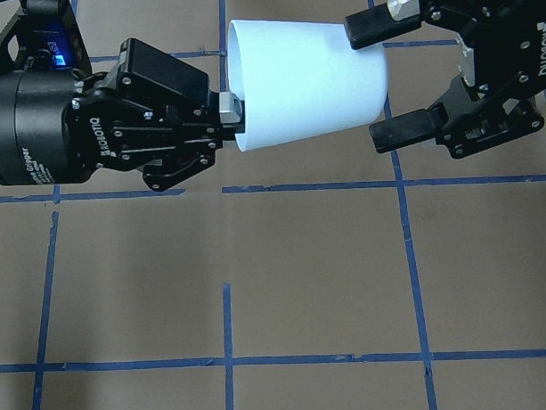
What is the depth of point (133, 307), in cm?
82.1
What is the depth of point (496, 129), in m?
0.399
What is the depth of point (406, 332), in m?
0.792
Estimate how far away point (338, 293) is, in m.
0.807
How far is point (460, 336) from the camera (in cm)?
77.9
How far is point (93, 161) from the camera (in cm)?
42.2
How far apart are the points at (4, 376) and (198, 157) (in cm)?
52.3
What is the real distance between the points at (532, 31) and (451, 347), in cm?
53.5
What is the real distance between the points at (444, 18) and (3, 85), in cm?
25.7
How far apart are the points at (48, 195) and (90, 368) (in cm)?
25.9
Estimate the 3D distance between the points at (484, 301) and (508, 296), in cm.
3.2
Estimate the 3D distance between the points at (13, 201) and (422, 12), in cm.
70.5
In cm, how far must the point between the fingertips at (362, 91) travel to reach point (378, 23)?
5.5
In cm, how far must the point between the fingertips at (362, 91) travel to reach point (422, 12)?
6.5
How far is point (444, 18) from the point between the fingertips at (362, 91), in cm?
6.7
